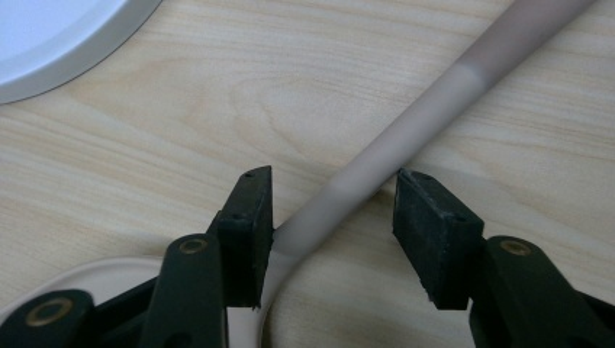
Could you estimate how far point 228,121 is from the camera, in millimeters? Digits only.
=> 127
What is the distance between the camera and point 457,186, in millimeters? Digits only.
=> 114
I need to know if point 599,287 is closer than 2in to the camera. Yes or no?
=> no
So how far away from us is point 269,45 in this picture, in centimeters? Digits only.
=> 12.9
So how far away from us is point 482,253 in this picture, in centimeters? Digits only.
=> 6.6
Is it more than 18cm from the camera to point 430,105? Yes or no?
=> no
